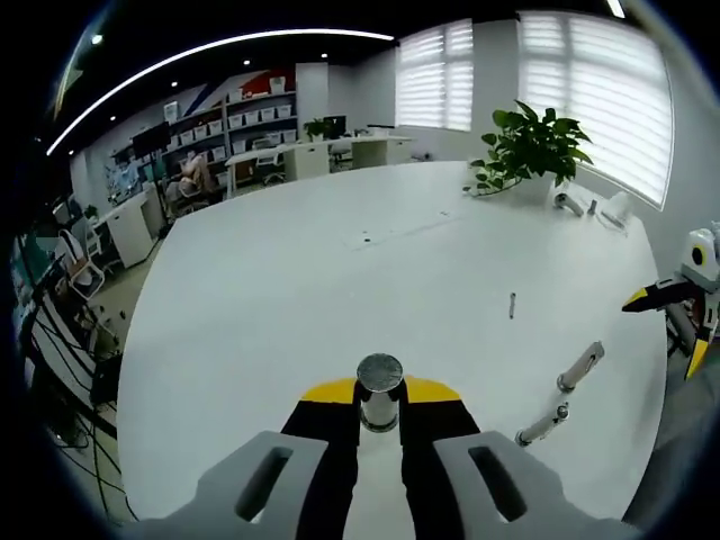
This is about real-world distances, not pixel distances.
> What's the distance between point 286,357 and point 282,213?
43.6 cm
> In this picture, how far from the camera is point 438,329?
26.2 cm
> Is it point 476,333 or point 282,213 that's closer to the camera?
point 476,333
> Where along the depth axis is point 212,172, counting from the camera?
347.2 cm
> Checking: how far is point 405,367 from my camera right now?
22.3 cm
